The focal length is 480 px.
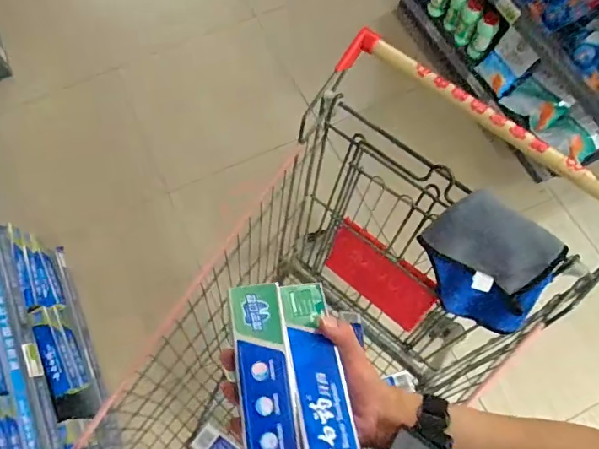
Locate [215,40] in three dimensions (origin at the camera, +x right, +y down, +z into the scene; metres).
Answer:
(-0.326, -0.713, 1.866)

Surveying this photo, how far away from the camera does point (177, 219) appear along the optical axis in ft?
5.174

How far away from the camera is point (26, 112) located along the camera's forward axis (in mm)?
1646

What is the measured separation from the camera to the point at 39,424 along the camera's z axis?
1023 millimetres

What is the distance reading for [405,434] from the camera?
41.0 cm

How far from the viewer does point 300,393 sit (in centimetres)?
40.6

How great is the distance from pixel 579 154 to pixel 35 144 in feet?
5.685

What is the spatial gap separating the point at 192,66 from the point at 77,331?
1.063m

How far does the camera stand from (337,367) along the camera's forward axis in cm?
42.2

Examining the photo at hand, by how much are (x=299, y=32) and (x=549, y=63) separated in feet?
3.498

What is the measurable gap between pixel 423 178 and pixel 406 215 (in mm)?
96

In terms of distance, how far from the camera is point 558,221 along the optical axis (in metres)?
1.611

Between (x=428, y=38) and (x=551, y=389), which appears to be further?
(x=428, y=38)

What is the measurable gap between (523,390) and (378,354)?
1.890 feet

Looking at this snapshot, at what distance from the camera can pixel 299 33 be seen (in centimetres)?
206.9

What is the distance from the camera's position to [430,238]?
0.725 metres

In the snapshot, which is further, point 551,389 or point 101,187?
point 101,187

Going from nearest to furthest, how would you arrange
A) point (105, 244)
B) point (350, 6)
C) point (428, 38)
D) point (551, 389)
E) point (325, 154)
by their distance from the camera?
point (325, 154)
point (551, 389)
point (105, 244)
point (428, 38)
point (350, 6)

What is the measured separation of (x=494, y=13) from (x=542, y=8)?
16.1 centimetres

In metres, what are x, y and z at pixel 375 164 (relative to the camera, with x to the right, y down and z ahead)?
(0.120, -0.096, 0.762)

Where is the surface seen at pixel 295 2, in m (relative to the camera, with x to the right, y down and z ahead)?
(-0.016, -0.939, 2.028)

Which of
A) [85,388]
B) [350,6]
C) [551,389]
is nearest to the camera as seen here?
[85,388]

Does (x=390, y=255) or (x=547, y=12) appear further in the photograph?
(x=547, y=12)
